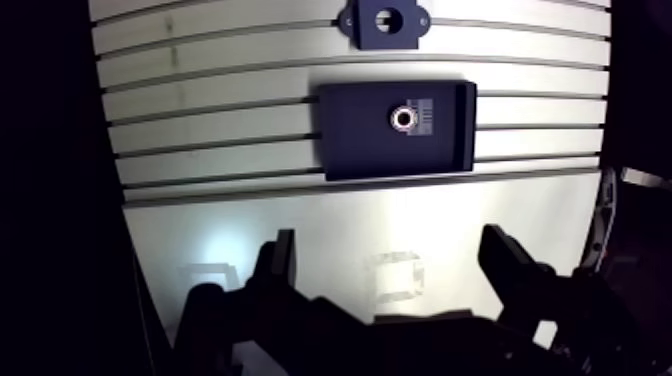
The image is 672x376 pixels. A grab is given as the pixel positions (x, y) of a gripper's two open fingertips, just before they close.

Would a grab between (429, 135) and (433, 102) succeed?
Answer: No

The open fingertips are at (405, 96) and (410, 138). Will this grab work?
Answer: Yes

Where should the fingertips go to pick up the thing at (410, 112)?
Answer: [[381, 117], [423, 119]]

